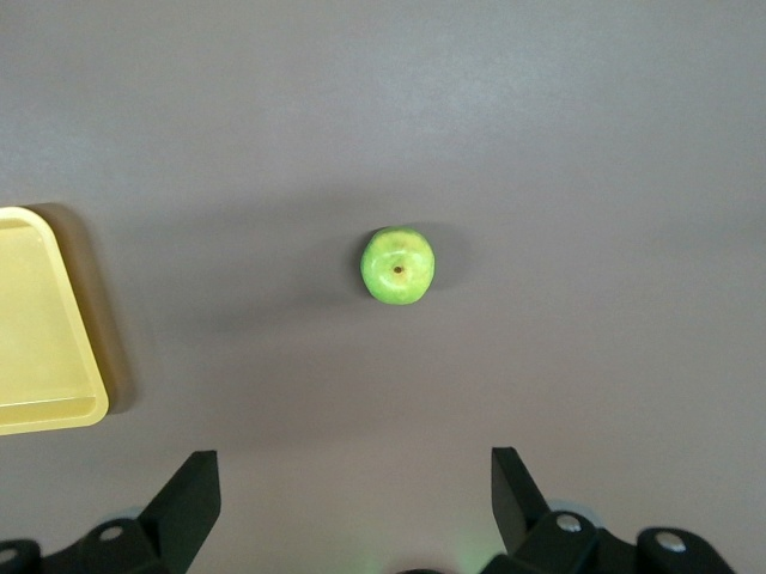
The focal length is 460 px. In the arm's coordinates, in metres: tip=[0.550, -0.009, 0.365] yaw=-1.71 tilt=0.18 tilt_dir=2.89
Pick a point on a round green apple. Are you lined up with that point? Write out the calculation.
Round green apple: at (397, 257)
Where the gripper would land: (377, 259)
Offset right in the picture ≈ 0.020 m
Offset up in the picture ≈ 0.002 m
Picture right, in the arm's axes = (cos(yaw), sin(yaw)) = (cos(-1.71), sin(-1.71)) = (-0.139, -0.990)
Picture up, in the arm's axes = (-sin(yaw), cos(yaw)) = (0.990, -0.139)
Move = offset right · picture right + offset up · picture up = 0.020 · (-0.139, -0.990) + 0.002 · (0.990, -0.139) = (-0.001, -0.020) m
Target = tip + move = (0.550, -0.009) + (-0.001, -0.020) = (0.549, -0.029) m
Distance to move = √((-0.001)² + (-0.020)²) = 0.02002 m
Lined up (within 0.02 m)? 0.02002 ≥ 0.02, so no
